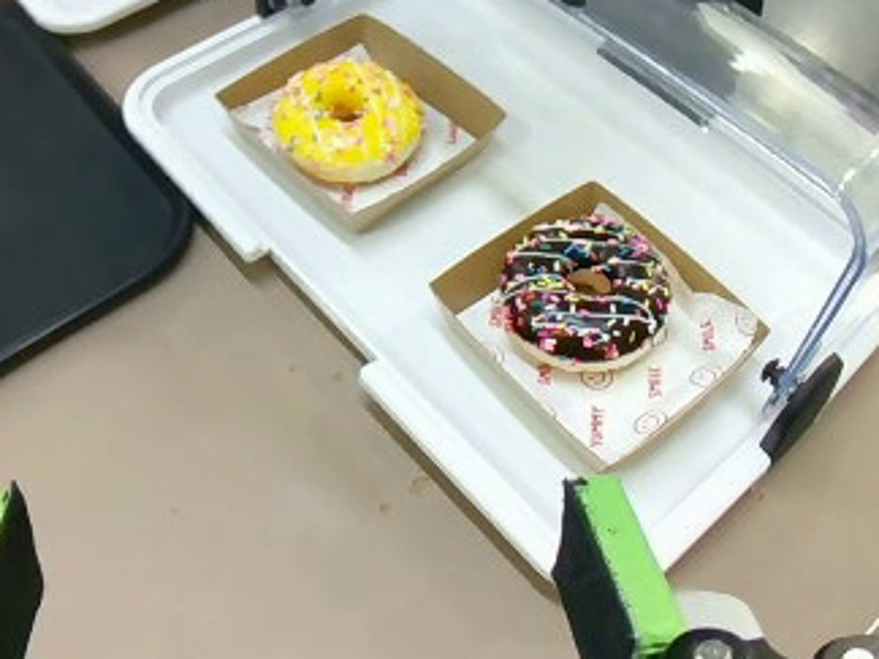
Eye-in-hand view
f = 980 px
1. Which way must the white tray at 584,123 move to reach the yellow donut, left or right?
Left.
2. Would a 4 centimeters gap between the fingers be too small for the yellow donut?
Yes.
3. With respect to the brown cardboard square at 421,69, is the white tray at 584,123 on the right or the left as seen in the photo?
Right.
